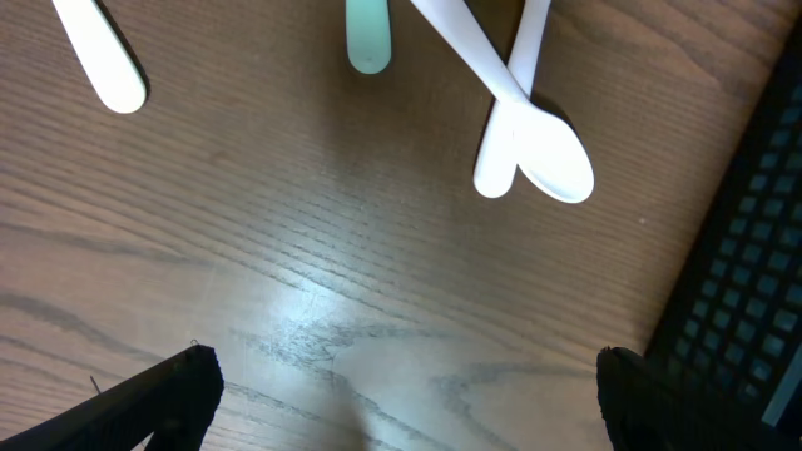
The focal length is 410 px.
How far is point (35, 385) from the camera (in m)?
0.23
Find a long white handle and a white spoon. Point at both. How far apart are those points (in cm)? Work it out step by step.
Long white handle: pixel (104, 58), depth ≈ 20.0 cm
White spoon: pixel (549, 154), depth ≈ 21.6 cm
Offset in the image plane ≈ 23.1 cm
Depth offset = 21.6 - 20.0 = 1.6 cm
Total distance = sqrt(offset in the image plane^2 + depth offset^2) = sqrt(23.1^2 + 1.6^2) = 23.2 cm
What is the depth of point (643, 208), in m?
0.24
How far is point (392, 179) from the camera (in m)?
0.22
